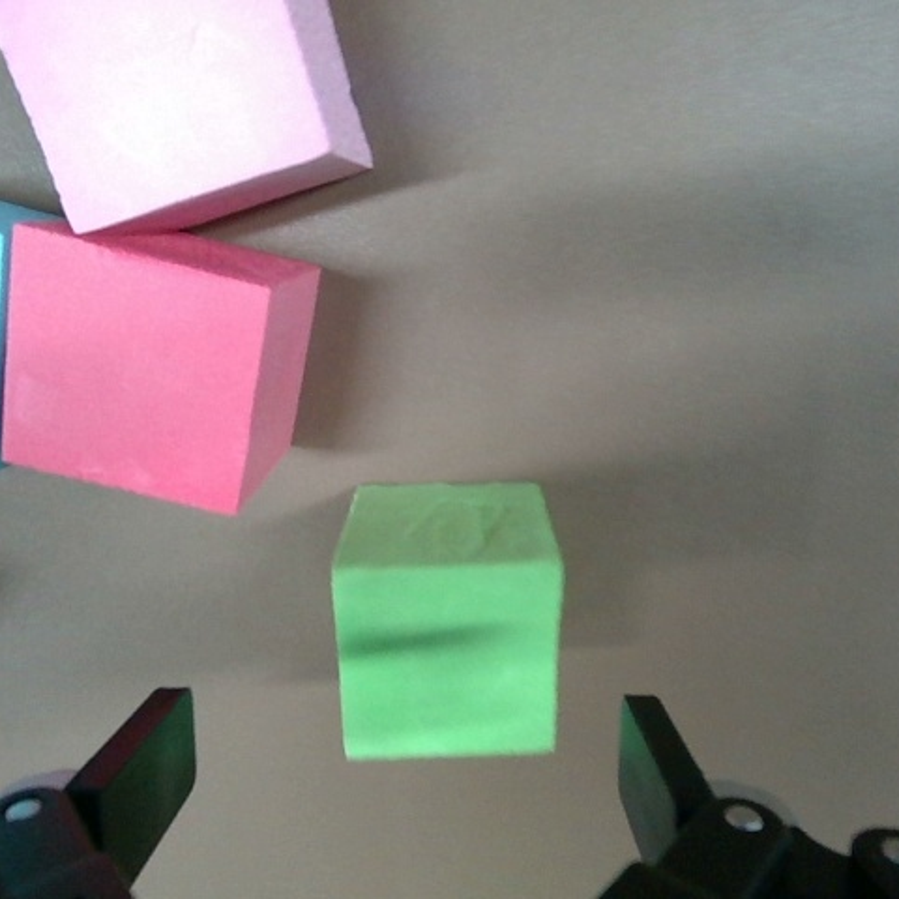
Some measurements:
If the pink block @ (158, 345) were moved slightly leftward in the frame, would it get farther from the green block @ (450, 570) in the image? Answer: yes
Putting the green block @ (450, 570) into the spot the pink block @ (158, 345) currently occupies means moving it which way in the image, left or right? Answer: left
In a NumPy image array indexed as img[row, col] with row 0 at the top, is the row index of the green block @ (450, 570) larger than that of the pink block @ (158, 345)? Answer: yes
